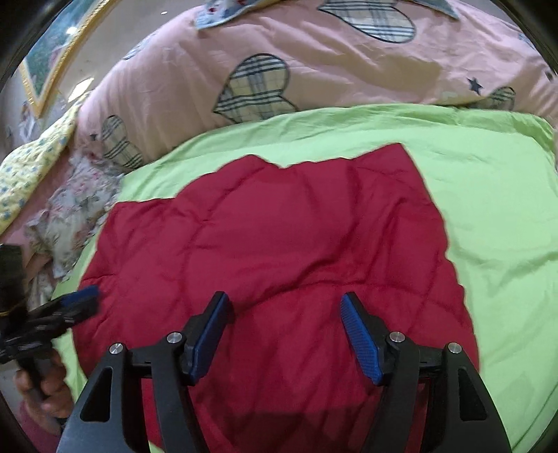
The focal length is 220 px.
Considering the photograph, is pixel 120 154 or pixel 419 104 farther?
pixel 120 154

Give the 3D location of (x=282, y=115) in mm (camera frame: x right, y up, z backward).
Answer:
(3, 240, -379)

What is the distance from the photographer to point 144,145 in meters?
0.463

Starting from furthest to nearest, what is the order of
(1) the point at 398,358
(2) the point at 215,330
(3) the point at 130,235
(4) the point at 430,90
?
(4) the point at 430,90
(3) the point at 130,235
(2) the point at 215,330
(1) the point at 398,358

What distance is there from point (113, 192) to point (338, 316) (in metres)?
0.706

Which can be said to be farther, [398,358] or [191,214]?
[191,214]

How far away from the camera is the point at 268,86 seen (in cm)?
33.6

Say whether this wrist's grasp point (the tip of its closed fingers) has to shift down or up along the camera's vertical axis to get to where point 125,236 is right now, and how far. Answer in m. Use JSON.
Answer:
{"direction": "up", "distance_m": 0.036}

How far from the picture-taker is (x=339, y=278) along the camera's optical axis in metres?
0.124

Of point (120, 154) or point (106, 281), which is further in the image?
point (120, 154)

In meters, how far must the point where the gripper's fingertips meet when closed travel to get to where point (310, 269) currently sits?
0.023

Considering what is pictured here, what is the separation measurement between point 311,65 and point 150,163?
48.0 centimetres

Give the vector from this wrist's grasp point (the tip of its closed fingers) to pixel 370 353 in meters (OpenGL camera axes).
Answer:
(0.034, -0.009, 0.061)

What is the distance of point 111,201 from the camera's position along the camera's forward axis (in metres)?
0.498

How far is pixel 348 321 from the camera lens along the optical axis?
0.315 feet

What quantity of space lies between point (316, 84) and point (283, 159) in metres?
0.167

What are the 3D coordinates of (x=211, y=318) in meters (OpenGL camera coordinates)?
(-0.032, -0.037, -0.087)

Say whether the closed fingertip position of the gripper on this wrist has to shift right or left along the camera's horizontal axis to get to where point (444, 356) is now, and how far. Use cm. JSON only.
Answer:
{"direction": "right", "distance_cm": 6.4}

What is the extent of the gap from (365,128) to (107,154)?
73.4 centimetres

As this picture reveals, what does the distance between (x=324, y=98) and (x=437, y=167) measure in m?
0.242

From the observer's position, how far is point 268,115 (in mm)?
391

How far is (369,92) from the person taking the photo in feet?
1.021

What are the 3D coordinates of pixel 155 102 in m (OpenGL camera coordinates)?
(-0.294, 0.312, -0.362)

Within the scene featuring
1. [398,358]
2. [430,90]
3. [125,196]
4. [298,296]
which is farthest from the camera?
[125,196]

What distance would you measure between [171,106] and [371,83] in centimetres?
42.7

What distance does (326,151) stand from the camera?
325 millimetres

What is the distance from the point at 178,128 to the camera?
42.3cm
